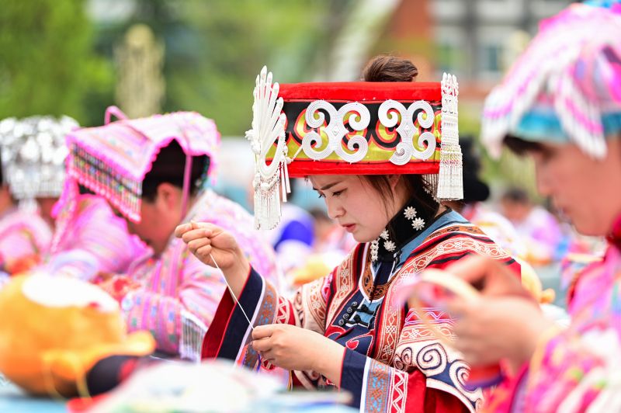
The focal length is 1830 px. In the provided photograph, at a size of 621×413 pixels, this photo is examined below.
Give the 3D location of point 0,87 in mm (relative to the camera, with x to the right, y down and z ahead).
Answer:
(-2915, -1120, 17187)

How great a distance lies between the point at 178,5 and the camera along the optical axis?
47.4 metres

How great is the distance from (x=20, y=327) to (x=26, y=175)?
22.6 feet

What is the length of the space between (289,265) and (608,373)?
9.48 meters

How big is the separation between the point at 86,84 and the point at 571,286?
17.0 meters

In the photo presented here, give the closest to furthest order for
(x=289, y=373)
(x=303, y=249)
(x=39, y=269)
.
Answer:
(x=289, y=373), (x=39, y=269), (x=303, y=249)

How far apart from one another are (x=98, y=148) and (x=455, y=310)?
414 centimetres

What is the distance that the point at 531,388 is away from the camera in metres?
2.71

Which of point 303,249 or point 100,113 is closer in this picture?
point 303,249

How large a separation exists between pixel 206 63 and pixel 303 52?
419cm

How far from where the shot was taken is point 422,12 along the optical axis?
56.1 meters

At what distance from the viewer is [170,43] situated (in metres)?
48.0

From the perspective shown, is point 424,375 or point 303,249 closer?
point 424,375

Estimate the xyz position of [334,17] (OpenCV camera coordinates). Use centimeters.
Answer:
(69, -548, 5300)

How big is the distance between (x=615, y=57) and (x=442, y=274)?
408 mm

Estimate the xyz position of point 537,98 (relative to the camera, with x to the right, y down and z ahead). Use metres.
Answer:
(0.34, -0.16, 2.72)

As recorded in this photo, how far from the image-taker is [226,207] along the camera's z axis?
6.65m

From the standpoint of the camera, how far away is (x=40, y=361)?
2.87 m

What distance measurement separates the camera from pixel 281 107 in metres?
4.55

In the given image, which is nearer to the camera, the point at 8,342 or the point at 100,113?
the point at 8,342

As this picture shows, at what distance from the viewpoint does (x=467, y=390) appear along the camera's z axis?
3.98m

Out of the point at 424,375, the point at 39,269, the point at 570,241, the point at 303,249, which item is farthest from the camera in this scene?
the point at 570,241

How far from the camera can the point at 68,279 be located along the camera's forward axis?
3.13 metres
